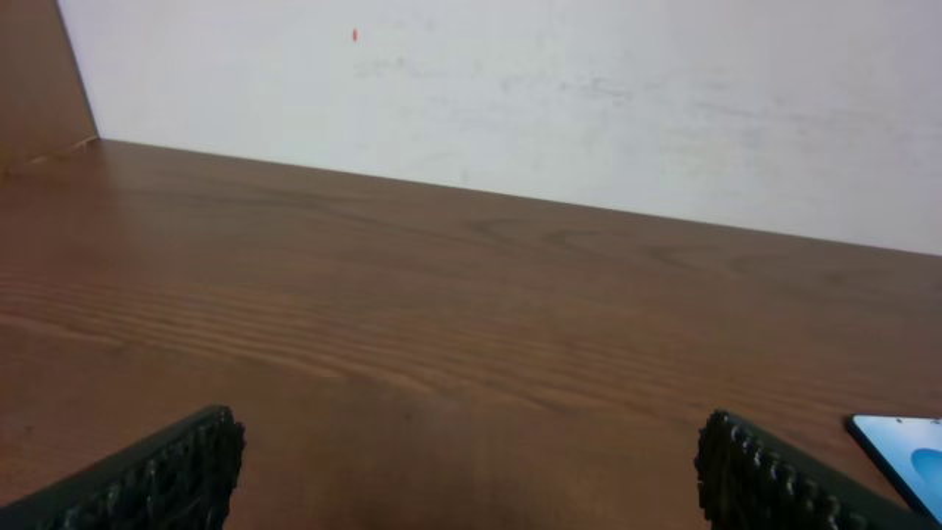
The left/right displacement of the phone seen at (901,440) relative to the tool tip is two hundred eighty-three millimetres right.
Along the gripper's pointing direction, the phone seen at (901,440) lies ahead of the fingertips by one hundred sixty millimetres.
